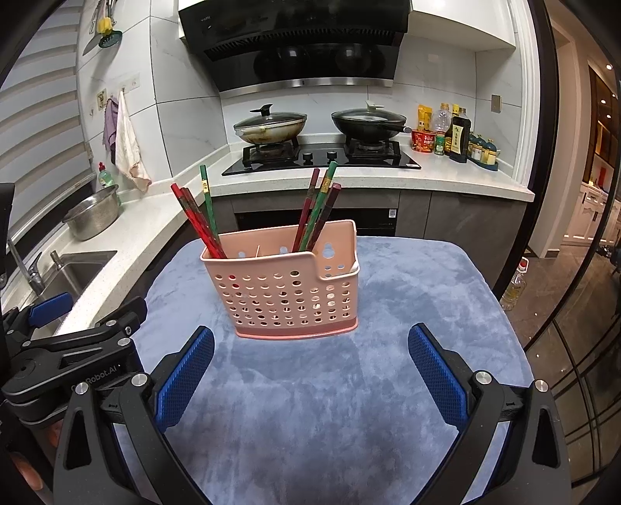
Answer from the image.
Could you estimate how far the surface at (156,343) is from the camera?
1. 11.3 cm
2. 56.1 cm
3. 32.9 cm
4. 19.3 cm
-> 3.
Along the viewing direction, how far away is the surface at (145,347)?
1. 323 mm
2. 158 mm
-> 1.
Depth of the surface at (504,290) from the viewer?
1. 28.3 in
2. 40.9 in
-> 2.
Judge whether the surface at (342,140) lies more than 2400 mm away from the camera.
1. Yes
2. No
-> 2.
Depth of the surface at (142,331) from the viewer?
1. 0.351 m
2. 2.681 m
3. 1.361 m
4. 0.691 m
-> 1.
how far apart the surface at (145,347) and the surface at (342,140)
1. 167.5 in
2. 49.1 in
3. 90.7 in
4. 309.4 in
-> 2.
